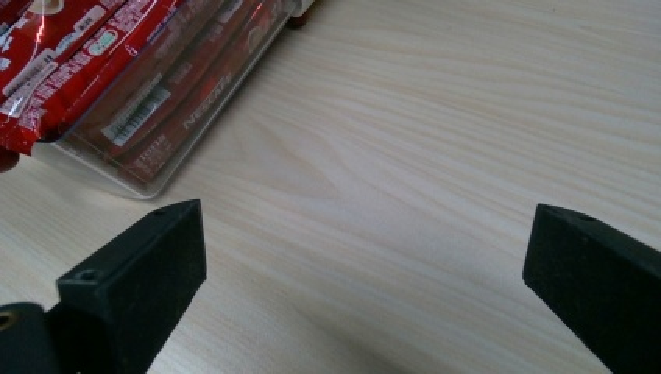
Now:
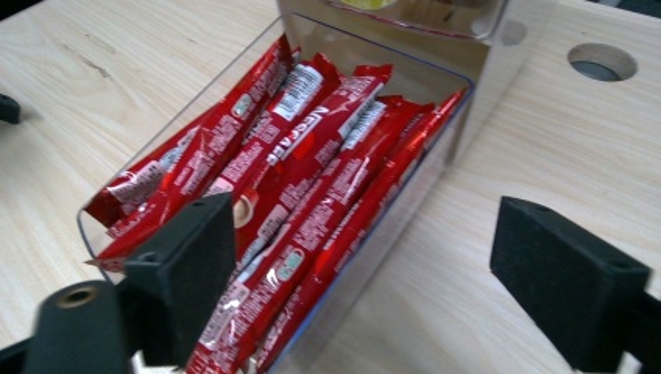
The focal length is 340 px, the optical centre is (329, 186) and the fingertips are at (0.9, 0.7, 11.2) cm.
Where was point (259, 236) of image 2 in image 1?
[76, 30]
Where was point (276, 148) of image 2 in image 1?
out of view
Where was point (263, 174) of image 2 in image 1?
out of view
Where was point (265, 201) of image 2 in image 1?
[82, 1]
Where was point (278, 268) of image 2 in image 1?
[90, 46]
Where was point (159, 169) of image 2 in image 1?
out of view
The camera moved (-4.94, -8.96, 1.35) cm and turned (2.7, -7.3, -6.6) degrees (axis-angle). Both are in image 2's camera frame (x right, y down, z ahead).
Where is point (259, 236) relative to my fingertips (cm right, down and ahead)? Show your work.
Same point in image 1: (76, 30)
Lens distortion: small
Without the rotation = (76, 30) rotated by (-2.7, 7.3, 6.6) degrees = (158, 37)
Shift in y = 37 − 236 = -199 px
Pixels from centre = 37 − 186 = -149 px
Depth = (focal length × move down − pixels from centre × move ahead) ÷ shift = (340 × (-8.96) − (-149) × 1.35) ÷ (-199) = (-3046.4 − (-201.15)) ÷ (-199) = -2845.25 ÷ (-199) = 14.3 cm
Right of the camera = (x − centre x) × depth ÷ focal length = (259 − 329) × 14.3 ÷ 340 = -2.9 cm
Down from the camera = (y − centre y) × depth ÷ focal length = (236 − 186) × 14.3 ÷ 340 = 2.1 cm
Offset = (right, down, depth) − fingertips = (-2.9, 2.1, 14.3) − (0.9, 0.7, 11.2) = (-3.8, 1.4, 3.1) cm
Is that point where the fingertips would close? no
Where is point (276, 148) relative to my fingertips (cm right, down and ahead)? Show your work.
Same point in image 1: out of view, so can't triangulate
Estimated depth ≈ 14.9 cm
Right of the camera = (x − centre x) × depth ÷ focal length = (276 − 329) × 14.9 ÷ 340 = -2.3 cm
Down from the camera = (y − centre y) × depth ÷ focal length = (148 − 186) × 14.9 ÷ 340 = -1.7 cm
Offset = (right, down, depth) − fingertips = (-2.3, -1.7, 14.9) − (0.9, 0.7, 11.2) = (-3.2, -2.4, 3.7) cm
Is that point where the fingertips would close? no
